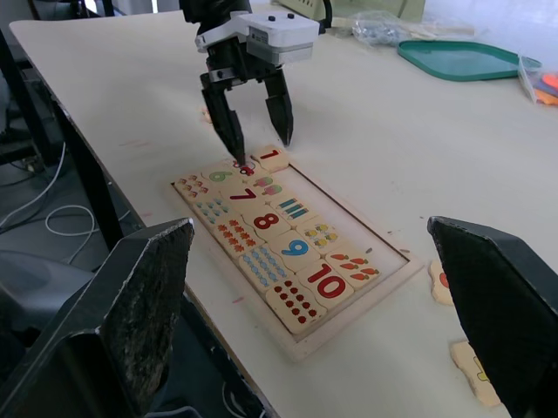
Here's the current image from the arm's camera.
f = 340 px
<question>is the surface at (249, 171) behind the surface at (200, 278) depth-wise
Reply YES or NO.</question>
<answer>YES</answer>
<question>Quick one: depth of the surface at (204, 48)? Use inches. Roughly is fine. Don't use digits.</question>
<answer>twelve inches</answer>
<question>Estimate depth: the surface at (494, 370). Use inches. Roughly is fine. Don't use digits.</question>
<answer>three inches</answer>
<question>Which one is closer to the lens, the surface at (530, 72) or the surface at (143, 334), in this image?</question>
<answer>the surface at (143, 334)</answer>
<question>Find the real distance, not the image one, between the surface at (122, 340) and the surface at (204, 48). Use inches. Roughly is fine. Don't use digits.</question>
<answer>eleven inches</answer>
